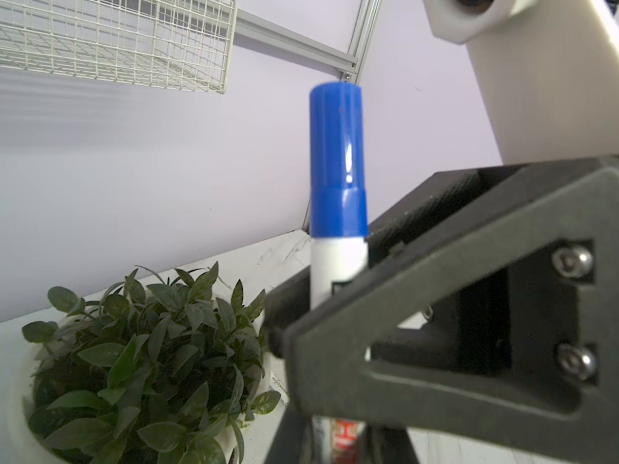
The real-world length of the blue cap comes to approximately 3 centimetres.
The potted plant is at a depth of 18 centimetres.
Along the camera's viewing axis, the blue cap is 8 centimetres out.
